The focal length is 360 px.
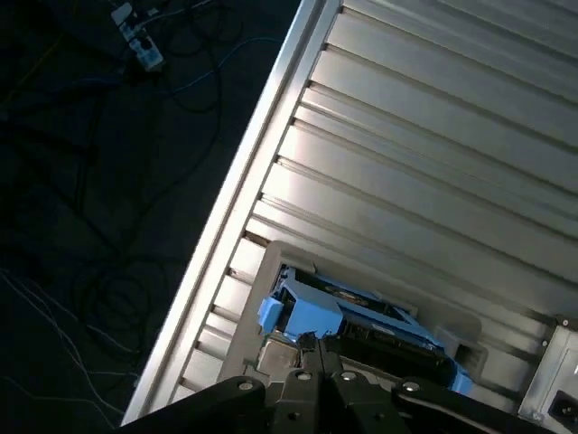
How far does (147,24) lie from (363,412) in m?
1.351

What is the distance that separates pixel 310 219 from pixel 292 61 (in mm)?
154

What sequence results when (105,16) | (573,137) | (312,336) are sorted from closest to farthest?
(312,336)
(573,137)
(105,16)

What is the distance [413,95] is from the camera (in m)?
0.342

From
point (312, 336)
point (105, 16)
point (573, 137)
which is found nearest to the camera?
point (312, 336)

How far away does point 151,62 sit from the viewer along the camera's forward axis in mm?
1142

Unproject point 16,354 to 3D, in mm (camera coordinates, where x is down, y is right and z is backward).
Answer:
(451, -921, -1196)

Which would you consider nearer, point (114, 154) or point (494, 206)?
point (494, 206)

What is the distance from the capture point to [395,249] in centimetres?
34.4

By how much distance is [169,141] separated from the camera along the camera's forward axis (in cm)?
115.8

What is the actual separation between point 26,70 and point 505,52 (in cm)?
138.1

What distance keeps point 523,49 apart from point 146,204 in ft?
3.534

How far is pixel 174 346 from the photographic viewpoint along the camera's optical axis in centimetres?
35.3

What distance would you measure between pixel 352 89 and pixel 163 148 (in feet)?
3.102

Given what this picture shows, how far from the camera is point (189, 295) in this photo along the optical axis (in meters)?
0.348

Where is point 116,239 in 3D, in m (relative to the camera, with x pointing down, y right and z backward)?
(0.058, -0.563, -1.165)

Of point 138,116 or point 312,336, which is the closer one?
point 312,336

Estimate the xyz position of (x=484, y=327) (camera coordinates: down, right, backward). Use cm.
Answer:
(10.2, 18.8, -34.1)

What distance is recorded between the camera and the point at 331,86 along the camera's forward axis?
13.57 inches

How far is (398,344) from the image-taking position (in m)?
0.192

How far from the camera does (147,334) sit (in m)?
1.172

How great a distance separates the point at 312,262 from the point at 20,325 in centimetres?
129.8
